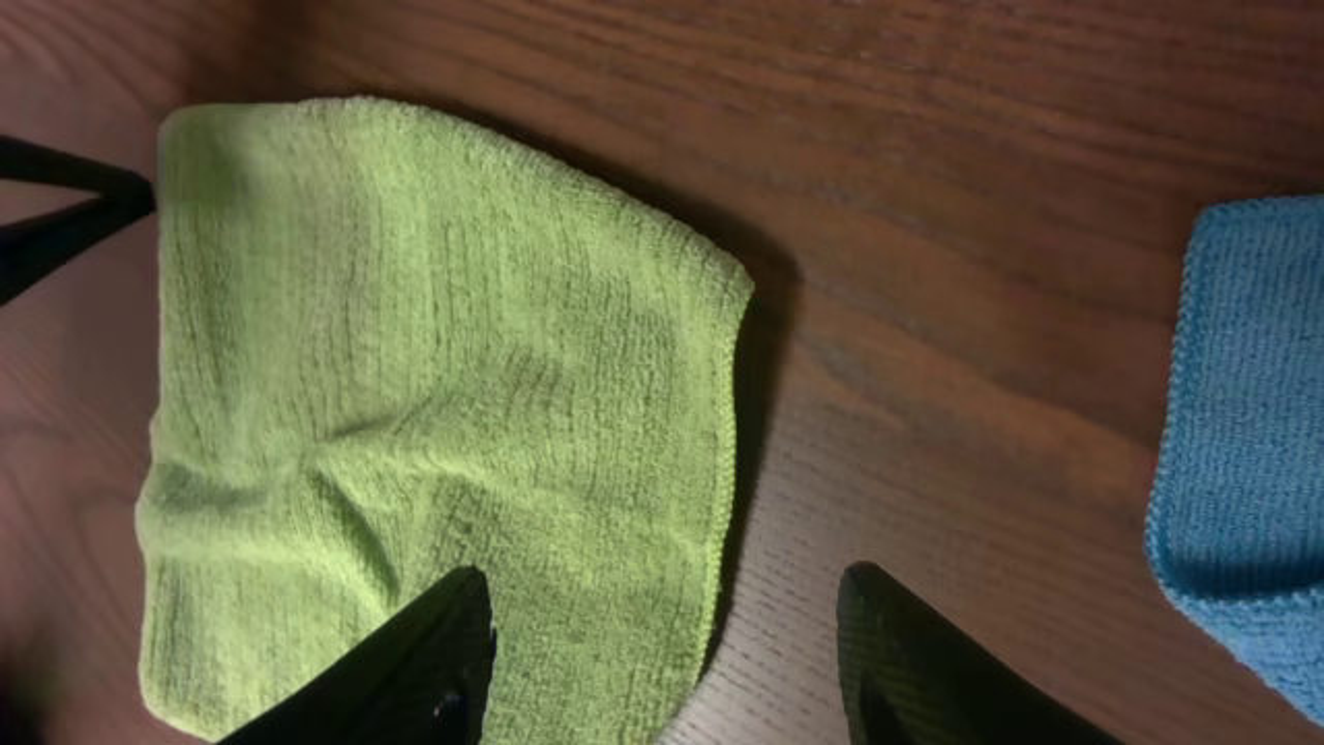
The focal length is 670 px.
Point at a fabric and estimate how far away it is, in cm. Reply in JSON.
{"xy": [1238, 483], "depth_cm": 14.8}
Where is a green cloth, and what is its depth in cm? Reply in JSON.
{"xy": [447, 321], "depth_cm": 24.7}
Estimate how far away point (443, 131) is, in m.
0.238
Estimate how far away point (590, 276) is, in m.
0.219
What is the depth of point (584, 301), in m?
0.220
